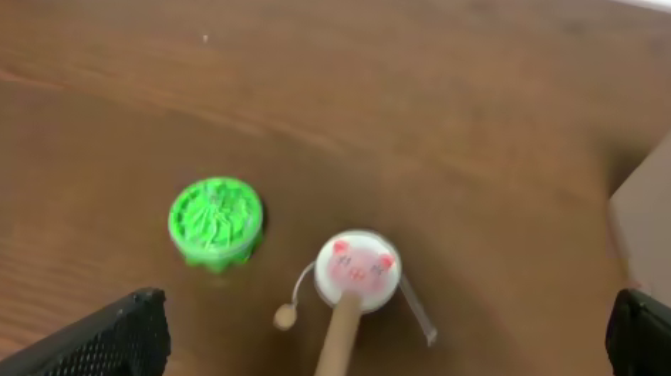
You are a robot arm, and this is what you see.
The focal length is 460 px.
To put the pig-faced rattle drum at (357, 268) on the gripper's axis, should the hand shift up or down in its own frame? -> You'd move down.
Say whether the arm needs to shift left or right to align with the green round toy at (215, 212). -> Left, that's it.
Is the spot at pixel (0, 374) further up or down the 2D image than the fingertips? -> The spot at pixel (0, 374) is further down in the 2D image.
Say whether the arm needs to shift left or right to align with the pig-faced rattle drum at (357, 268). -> Left, that's it.
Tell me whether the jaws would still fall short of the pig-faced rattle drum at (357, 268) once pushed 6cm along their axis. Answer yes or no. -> Yes
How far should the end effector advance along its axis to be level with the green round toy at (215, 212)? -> Approx. 5.9in.
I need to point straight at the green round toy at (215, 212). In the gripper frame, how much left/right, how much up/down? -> You'd move 3.7in to the left and 2.9in down.
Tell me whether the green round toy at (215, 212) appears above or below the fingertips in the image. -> In the image, the green round toy at (215, 212) is above the fingertips.
